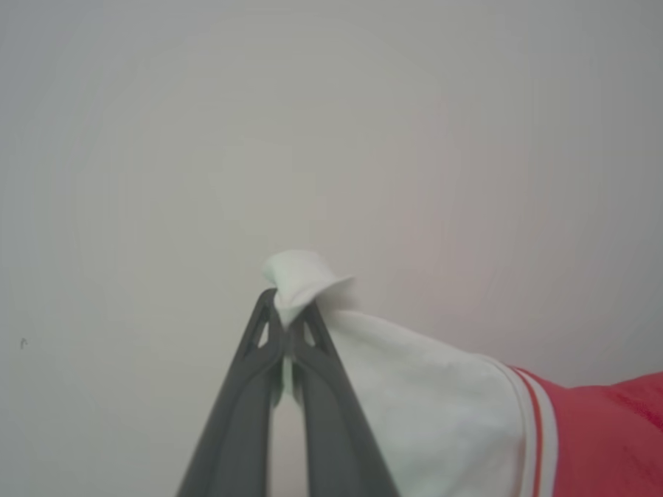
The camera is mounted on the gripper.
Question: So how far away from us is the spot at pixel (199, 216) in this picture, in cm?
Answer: 24.9 centimetres

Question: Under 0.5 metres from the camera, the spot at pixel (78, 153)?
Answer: yes

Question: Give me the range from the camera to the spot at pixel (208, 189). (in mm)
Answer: 251 millimetres

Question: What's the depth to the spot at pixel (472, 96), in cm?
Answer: 24.6 centimetres

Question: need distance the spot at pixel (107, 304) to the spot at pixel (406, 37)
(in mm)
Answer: 294 millimetres

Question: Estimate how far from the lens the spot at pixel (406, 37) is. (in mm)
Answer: 266 millimetres

